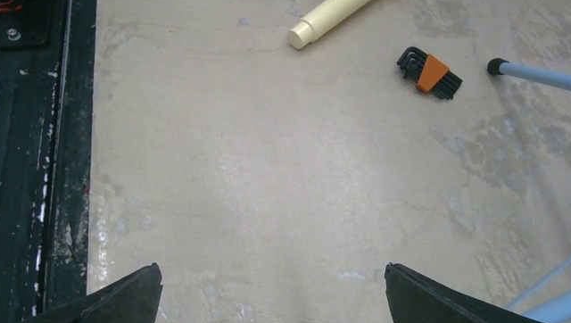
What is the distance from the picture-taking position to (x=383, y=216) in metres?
0.381

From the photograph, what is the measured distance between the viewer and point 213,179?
0.386 meters

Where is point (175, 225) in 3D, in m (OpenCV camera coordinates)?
(-0.104, 0.060, 0.360)

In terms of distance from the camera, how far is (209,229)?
0.360 m

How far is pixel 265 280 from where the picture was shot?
1.119 feet

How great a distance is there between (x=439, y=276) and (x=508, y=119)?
0.217 m

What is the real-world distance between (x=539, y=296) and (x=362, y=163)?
20.5cm

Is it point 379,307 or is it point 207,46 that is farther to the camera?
point 207,46

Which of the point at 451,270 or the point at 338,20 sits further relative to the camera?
the point at 338,20

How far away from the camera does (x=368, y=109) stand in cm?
44.4

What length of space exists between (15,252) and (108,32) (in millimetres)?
276

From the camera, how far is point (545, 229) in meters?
0.388

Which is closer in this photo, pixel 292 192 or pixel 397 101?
pixel 292 192

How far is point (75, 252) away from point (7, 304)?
64mm

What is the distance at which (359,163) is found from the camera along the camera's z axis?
408mm

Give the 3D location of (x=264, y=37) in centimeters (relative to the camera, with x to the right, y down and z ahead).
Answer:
(-2.6, -15.2, 48.6)

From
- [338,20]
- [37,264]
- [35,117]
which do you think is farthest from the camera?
[338,20]

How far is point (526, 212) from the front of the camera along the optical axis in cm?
39.5

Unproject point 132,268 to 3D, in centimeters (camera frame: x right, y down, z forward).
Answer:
(-13.6, 9.5, 33.7)

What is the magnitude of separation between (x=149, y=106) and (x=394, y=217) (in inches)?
11.19

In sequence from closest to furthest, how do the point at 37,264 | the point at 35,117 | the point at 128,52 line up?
1. the point at 37,264
2. the point at 35,117
3. the point at 128,52

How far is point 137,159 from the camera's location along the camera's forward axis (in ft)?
1.282

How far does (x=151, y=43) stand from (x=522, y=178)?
0.449 metres
